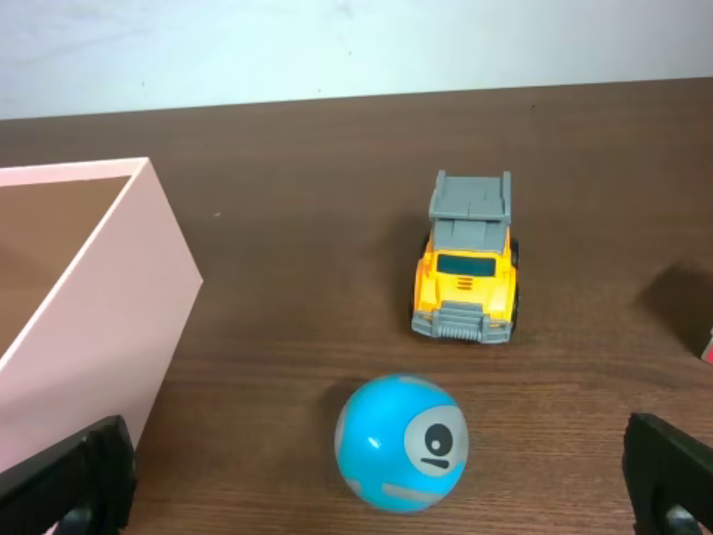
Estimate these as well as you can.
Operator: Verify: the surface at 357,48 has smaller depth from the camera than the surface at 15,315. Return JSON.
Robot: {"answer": false}
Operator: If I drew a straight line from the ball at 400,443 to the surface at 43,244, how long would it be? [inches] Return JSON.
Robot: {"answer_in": 11}
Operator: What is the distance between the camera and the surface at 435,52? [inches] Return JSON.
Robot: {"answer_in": 22}
